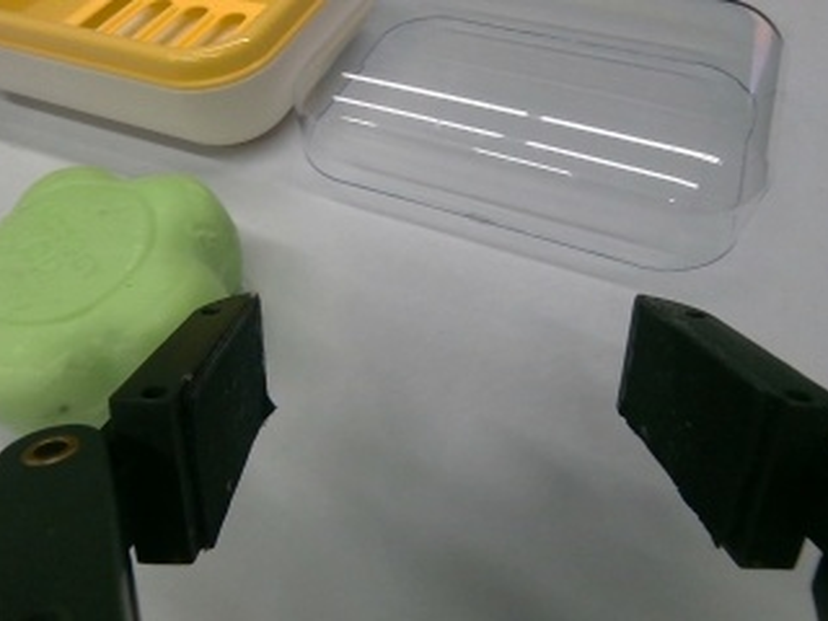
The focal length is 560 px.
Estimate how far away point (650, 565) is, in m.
0.107
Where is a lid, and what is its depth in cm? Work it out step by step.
Location: (567, 130)
Edge pixels: (309, 134), (767, 134)
Size in the image = 767 - 309 = 458 px
Physical size ~ 14.2 cm
Distance = focal length * physical size / size in the image = 560 * 14.2 / 458 = 17.4 cm
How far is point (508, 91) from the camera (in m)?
0.189
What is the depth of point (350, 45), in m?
0.207
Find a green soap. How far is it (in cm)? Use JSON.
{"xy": [63, 293], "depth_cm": 10.9}
